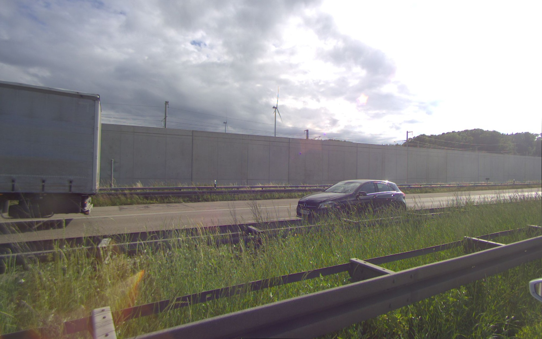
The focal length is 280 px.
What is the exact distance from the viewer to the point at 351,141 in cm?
3387

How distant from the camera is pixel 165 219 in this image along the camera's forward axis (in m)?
9.51

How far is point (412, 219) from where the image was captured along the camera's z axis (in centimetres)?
501

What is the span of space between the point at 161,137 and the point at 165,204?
392 inches

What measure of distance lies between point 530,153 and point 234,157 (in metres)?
70.7

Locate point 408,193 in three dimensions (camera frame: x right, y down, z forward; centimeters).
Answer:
(289, 46, 592)

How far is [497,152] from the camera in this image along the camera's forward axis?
53772 millimetres

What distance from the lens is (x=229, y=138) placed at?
2581 centimetres

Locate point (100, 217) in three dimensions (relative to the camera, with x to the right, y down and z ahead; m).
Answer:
(-6.17, 1.56, 9.95)

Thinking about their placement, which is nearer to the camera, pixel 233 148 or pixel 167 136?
pixel 167 136

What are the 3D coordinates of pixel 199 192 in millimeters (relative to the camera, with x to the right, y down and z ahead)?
(-4888, 1338, 18358)

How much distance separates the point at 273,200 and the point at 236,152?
10.5 m

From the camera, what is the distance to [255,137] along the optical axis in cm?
2716

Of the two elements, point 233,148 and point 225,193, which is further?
point 233,148

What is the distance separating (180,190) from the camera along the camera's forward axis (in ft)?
58.6

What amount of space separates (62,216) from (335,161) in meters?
27.1

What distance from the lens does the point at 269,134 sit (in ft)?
91.4

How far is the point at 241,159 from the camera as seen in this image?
86.5 ft

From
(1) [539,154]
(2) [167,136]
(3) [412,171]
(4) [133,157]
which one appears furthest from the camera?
(1) [539,154]

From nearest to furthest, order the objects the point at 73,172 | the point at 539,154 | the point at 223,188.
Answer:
the point at 73,172 < the point at 223,188 < the point at 539,154

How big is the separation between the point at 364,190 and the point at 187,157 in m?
17.5

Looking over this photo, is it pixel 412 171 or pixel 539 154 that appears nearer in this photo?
pixel 412 171

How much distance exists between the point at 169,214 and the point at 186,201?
5.90 meters
